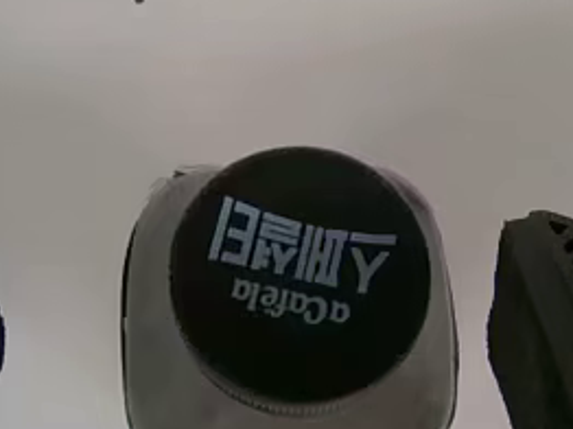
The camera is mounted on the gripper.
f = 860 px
Pixel (460, 281) is at a depth of 295 millimetres.
The z-distance from the camera to pixel (145, 7) is 321 millimetres.
The distance from the camera to pixel (119, 344) is 287 millimetres.
